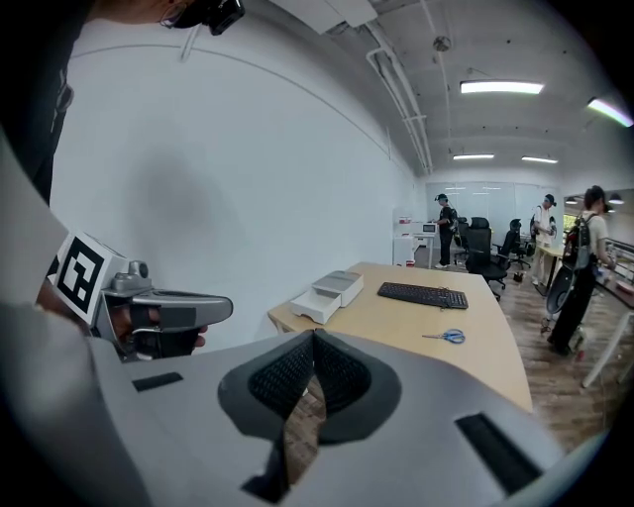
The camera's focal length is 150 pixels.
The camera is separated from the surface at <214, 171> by 46cm.
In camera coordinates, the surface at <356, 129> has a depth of 119cm.
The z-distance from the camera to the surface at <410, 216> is 197cm.
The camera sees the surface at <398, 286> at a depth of 75cm.
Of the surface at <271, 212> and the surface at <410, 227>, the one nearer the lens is the surface at <271, 212>.
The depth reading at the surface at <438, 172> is 359cm.
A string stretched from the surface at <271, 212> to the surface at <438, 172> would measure 553cm.
